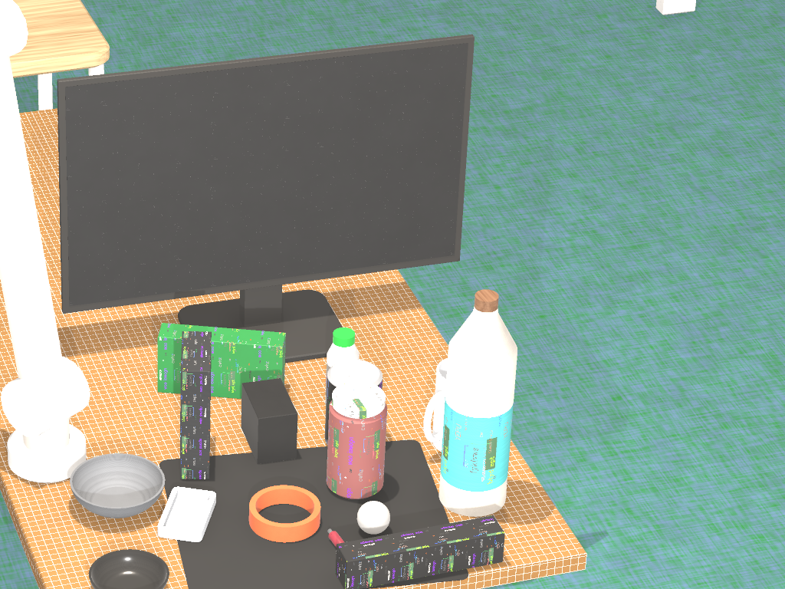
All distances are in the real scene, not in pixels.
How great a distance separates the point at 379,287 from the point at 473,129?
177.8cm

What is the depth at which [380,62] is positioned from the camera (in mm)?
3832

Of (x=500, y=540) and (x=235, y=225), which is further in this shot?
(x=235, y=225)

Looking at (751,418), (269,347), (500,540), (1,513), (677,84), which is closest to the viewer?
(500,540)

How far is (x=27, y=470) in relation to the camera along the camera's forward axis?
12.020 ft

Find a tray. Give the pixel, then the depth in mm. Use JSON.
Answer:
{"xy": [186, 514], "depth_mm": 3624}

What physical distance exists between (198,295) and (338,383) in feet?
1.069

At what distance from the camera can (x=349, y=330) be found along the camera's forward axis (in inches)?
150.10

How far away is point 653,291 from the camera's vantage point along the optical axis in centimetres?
534.3

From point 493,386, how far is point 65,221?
2.171 feet

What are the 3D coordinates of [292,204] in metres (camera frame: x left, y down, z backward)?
(0.139, -0.125, -3.906)

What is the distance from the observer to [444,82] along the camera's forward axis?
12.734ft

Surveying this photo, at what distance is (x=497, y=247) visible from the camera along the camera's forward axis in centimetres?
545.6

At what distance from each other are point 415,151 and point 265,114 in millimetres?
236

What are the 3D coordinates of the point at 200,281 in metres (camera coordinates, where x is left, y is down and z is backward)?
(0.268, -0.019, -3.923)

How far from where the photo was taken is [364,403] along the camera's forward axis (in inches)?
142.10

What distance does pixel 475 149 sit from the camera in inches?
228.02

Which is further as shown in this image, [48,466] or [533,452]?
[533,452]

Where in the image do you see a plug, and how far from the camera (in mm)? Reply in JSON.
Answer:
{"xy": [334, 537], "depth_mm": 3581}
